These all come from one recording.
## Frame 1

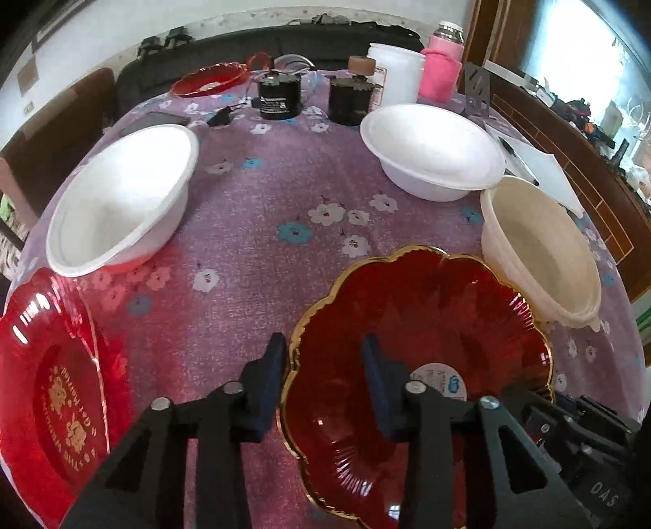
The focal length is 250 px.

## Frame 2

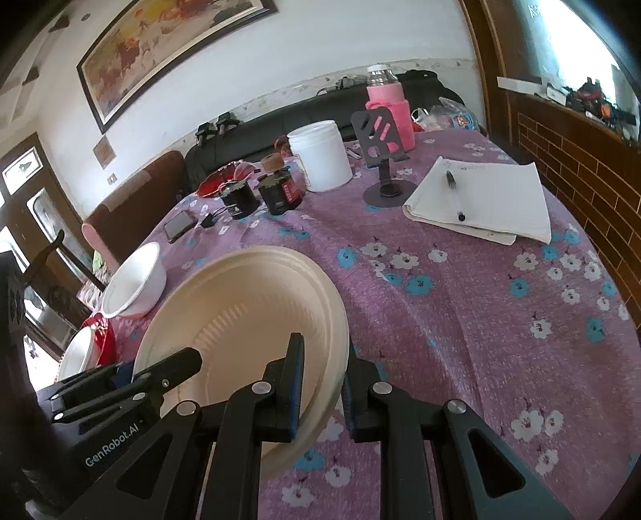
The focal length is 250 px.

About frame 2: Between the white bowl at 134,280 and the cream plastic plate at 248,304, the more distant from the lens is the white bowl.
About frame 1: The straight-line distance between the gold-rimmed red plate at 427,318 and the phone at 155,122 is 46 cm.
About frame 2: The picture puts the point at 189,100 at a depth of 129 cm.
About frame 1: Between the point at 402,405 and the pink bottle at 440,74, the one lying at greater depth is the pink bottle at 440,74.
